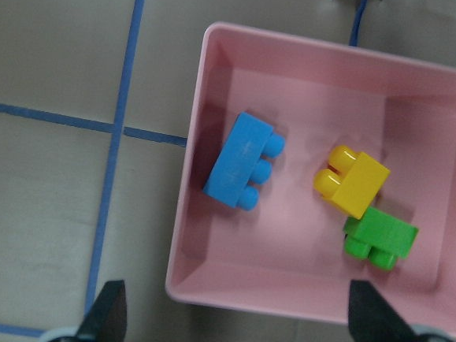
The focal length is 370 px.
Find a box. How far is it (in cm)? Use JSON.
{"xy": [194, 191], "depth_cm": 41.7}
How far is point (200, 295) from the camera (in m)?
0.316
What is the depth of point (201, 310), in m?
0.427
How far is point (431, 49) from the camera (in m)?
0.428
